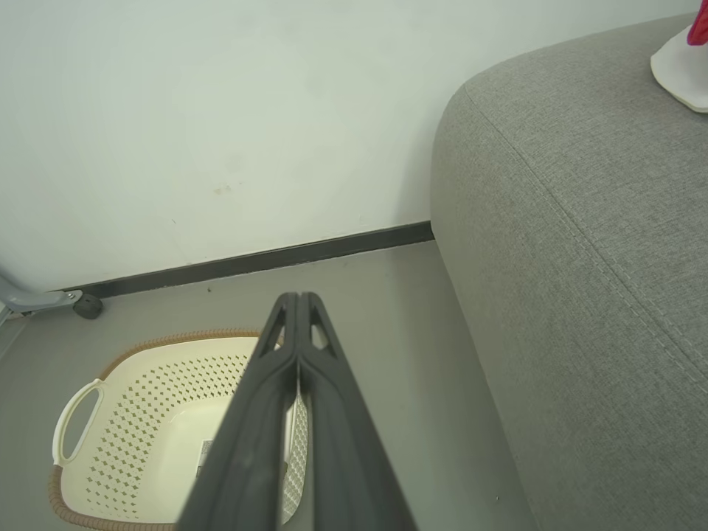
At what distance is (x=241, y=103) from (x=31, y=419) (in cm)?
70.7

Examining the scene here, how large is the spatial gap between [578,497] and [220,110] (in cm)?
62.2

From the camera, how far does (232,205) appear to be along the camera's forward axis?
0.682 meters

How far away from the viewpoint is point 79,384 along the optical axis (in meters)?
0.649

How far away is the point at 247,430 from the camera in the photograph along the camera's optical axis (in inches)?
2.45

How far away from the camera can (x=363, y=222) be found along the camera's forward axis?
2.356 ft

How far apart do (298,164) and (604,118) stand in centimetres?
43.9

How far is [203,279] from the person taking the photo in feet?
2.602

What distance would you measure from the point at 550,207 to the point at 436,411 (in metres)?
0.332

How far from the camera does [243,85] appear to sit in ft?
1.789

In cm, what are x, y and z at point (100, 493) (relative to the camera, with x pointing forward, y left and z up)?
(40.6, 32.0, -28.8)

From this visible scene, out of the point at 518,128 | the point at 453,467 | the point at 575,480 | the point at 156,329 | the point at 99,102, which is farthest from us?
the point at 156,329

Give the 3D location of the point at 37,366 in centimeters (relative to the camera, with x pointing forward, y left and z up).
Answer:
(70.8, 69.0, -21.9)

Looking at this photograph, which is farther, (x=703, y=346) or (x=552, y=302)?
(x=552, y=302)

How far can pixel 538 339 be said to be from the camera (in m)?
0.270

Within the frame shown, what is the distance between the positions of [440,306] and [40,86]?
2.382ft

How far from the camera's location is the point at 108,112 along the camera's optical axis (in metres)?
0.558

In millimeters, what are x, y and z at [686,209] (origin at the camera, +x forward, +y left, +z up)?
(224, -190, 32)

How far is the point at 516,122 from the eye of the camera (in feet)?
1.172

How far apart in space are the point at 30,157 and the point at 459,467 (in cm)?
85.0

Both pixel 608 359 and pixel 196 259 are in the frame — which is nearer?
pixel 608 359

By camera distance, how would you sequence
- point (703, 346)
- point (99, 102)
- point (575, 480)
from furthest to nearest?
point (99, 102), point (575, 480), point (703, 346)
